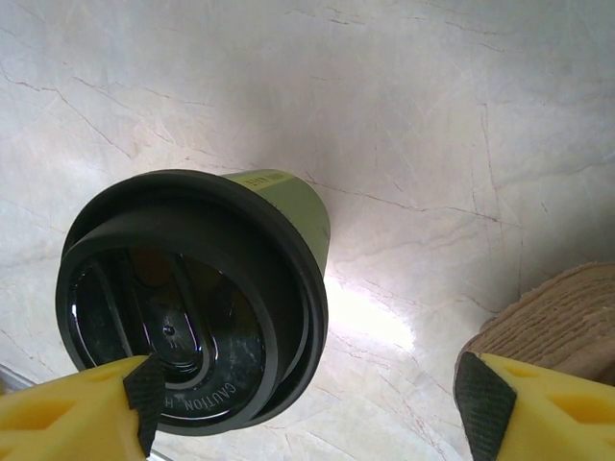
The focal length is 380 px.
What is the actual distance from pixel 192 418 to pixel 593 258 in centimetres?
20.1

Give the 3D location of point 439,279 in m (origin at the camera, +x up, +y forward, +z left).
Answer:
(-0.027, 0.210, -0.076)

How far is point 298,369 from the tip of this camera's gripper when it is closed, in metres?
0.025

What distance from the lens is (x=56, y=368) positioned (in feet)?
0.973

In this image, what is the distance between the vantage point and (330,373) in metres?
0.244

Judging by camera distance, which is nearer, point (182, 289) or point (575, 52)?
point (182, 289)

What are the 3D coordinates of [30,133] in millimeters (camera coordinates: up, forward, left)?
(63, 238, 174)

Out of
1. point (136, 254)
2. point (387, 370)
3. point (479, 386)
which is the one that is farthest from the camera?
point (387, 370)

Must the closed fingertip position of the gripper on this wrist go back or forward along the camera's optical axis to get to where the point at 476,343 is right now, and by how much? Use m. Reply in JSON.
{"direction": "forward", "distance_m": 0.073}

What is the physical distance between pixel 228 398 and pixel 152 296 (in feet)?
0.121

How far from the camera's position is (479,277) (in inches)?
8.05

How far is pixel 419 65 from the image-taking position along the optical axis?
18.1cm

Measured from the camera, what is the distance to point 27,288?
0.278 m

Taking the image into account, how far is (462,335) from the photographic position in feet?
0.710

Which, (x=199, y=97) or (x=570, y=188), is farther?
(x=199, y=97)

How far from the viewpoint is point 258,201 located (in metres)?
0.106

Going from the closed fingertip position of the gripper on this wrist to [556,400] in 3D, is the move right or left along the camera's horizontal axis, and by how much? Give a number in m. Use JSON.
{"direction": "right", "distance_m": 0.045}

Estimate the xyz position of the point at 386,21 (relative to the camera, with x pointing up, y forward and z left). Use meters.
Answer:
(0.100, 0.178, -0.040)

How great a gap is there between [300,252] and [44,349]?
0.947ft

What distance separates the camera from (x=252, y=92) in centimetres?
20.1

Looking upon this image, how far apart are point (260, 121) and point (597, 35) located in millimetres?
158

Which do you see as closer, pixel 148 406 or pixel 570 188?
pixel 148 406

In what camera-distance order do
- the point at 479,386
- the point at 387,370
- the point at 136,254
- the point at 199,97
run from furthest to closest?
the point at 387,370 → the point at 199,97 → the point at 136,254 → the point at 479,386

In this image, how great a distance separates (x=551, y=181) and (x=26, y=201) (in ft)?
1.044

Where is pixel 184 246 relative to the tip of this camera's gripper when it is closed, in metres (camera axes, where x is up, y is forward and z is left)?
(0.031, 0.002, 0.031)

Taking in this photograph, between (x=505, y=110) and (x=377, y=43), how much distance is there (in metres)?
0.069

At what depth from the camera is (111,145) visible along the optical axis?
22.9cm
